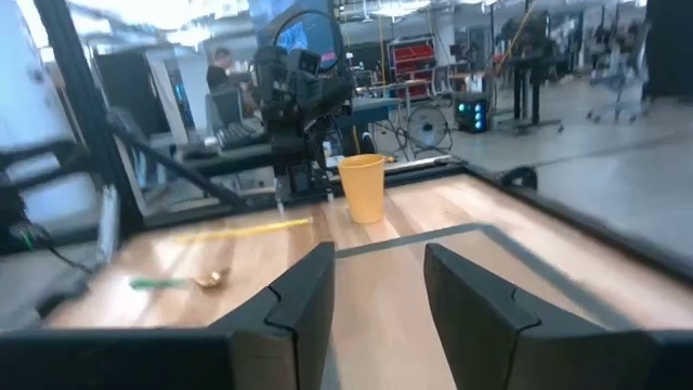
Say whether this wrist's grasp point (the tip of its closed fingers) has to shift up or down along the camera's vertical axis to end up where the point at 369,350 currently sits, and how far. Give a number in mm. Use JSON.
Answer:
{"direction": "down", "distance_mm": 124}

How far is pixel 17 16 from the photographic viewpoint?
120.55 inches

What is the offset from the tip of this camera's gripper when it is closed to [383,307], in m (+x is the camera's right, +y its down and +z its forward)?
(0.030, 0.102, 0.274)

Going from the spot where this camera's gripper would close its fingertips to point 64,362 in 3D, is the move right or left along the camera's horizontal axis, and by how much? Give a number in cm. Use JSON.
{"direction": "left", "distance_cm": 4.0}

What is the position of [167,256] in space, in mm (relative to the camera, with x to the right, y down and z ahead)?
(-303, 100, 590)

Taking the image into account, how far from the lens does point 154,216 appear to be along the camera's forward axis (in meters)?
0.752

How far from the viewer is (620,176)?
2.808 meters

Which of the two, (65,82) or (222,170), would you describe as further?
(222,170)

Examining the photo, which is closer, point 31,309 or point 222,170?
point 31,309

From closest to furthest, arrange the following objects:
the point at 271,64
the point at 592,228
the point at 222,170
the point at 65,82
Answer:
the point at 592,228, the point at 271,64, the point at 65,82, the point at 222,170

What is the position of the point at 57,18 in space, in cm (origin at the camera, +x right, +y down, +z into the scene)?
(-48.2, -29.6, 58.1)

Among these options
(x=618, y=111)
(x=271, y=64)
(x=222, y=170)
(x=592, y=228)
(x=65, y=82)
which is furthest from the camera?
(x=618, y=111)

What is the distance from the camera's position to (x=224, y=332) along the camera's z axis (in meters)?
0.035

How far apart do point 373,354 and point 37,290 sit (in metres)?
0.518

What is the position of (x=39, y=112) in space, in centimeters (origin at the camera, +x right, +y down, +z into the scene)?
(-277.3, -76.3, 313.7)

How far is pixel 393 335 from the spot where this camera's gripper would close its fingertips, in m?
0.260

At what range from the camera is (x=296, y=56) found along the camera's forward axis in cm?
60.1

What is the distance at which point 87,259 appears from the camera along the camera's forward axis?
0.604m

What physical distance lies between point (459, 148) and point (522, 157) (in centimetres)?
85.3

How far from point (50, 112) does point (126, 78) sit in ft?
2.373

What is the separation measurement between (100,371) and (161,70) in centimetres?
461.4

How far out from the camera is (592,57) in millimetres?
4834

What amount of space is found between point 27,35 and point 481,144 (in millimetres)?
4760

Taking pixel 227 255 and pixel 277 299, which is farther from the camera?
pixel 227 255

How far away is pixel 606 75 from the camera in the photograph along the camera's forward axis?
4.764 metres

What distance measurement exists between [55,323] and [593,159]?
3.920m

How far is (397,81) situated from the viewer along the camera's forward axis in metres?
5.014
